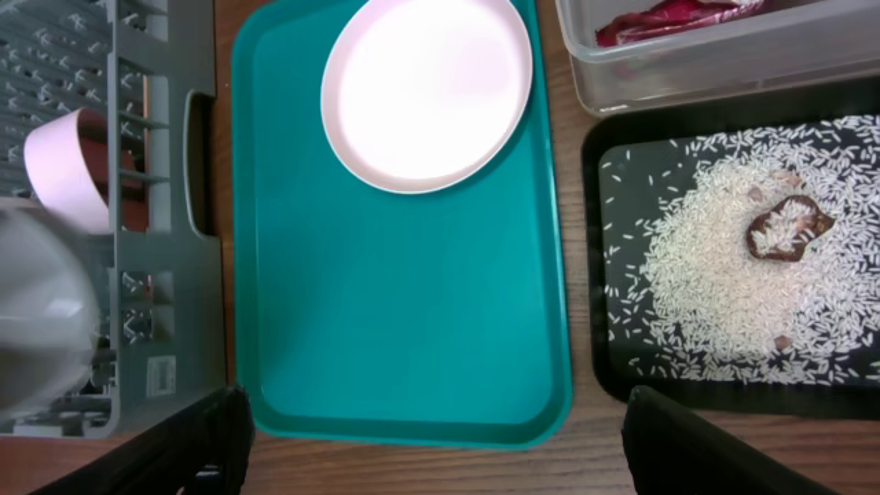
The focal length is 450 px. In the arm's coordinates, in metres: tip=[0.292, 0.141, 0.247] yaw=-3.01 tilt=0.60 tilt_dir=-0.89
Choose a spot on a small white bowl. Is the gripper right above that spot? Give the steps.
Small white bowl: pixel (426, 87)
Spot straight below the gripper: (551, 317)
Offset right in the image ~ -0.100 m
Offset up in the image ~ 0.190 m
Image right, in the arm's axes = (cos(yaw), sin(yaw)) = (cos(-3.01), sin(-3.01)) = (-0.991, -0.131)
Image up, in the arm's axes = (-sin(yaw), cos(yaw)) = (0.131, -0.991)
Move = offset right * image right + offset up * image up = -0.100 * (-0.991, -0.131) + 0.190 * (0.131, -0.991) = (0.124, -0.175) m
Goal = tip + move = (0.292, 0.141) + (0.124, -0.175) = (0.416, -0.034) m
Distance to move = sqrt(0.124**2 + (-0.175)**2) = 0.214 m
Lined up (within 0.02 m)? 0.214 >= 0.02, so no
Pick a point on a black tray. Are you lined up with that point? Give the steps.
Black tray: pixel (784, 107)
Spot straight below the gripper: (551, 317)
Offset right in the image ~ 0.149 m
Offset up in the image ~ 0.139 m
Image right, in the arm's axes = (cos(yaw), sin(yaw)) = (cos(-3.01), sin(-3.01)) = (-0.991, -0.131)
Image up, in the arm's axes = (-sin(yaw), cos(yaw)) = (0.131, -0.991)
Move = offset right * image right + offset up * image up = 0.149 * (-0.991, -0.131) + 0.139 * (0.131, -0.991) = (-0.129, -0.157) m
Goal = tip + move = (0.292, 0.141) + (-0.129, -0.157) = (0.163, -0.016) m
Distance to move = sqrt((-0.129)**2 + (-0.157)**2) = 0.203 m
Lined up (within 0.02 m)? 0.203 >= 0.02, so no
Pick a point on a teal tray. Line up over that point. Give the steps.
Teal tray: pixel (402, 325)
Spot straight below the gripper: (551, 317)
Offset right in the image ~ -0.123 m
Offset up in the image ~ -0.011 m
Image right, in the arm's axes = (cos(yaw), sin(yaw)) = (cos(-3.01), sin(-3.01)) = (-0.991, -0.131)
Image up, in the arm's axes = (-sin(yaw), cos(yaw)) = (0.131, -0.991)
Move = offset right * image right + offset up * image up = -0.123 * (-0.991, -0.131) + (-0.011) * (0.131, -0.991) = (0.120, 0.027) m
Goal = tip + move = (0.292, 0.141) + (0.120, 0.027) = (0.412, 0.168) m
Distance to move = sqrt(0.120**2 + 0.027**2) = 0.123 m
Lined up before moving (within 0.02 m)? 0.123 >= 0.02, so no
